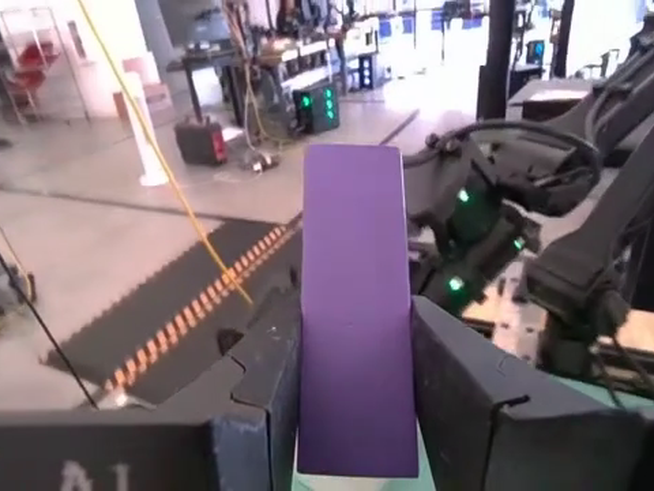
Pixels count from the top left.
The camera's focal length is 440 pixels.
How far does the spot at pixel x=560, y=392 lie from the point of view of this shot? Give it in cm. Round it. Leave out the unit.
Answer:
6
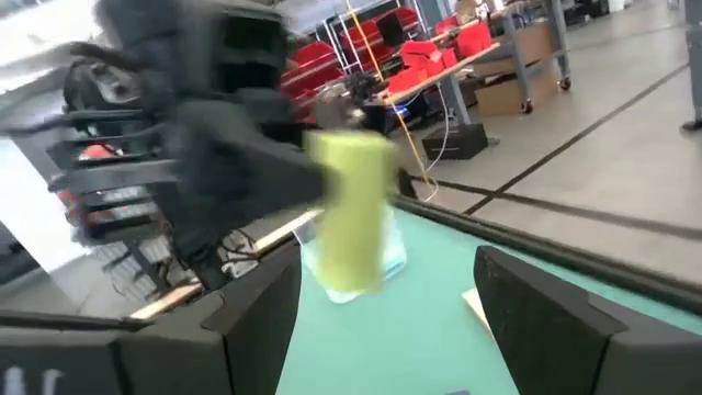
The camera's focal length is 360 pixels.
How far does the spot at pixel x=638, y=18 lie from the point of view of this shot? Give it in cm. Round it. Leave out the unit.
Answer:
440
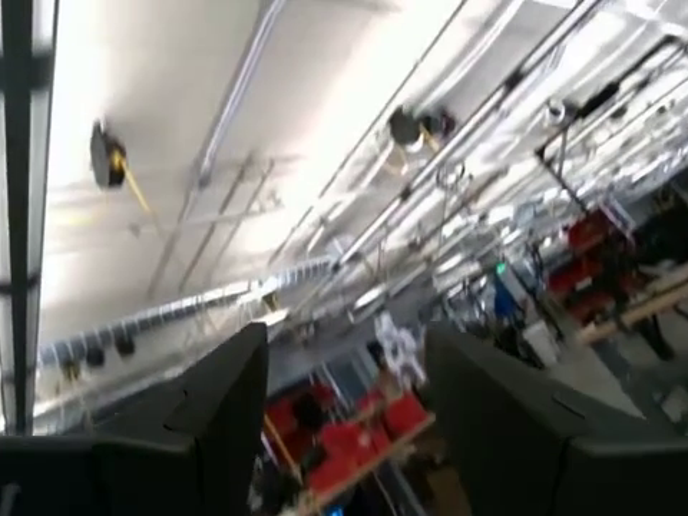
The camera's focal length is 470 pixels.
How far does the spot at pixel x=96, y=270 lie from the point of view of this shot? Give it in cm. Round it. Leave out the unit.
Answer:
335
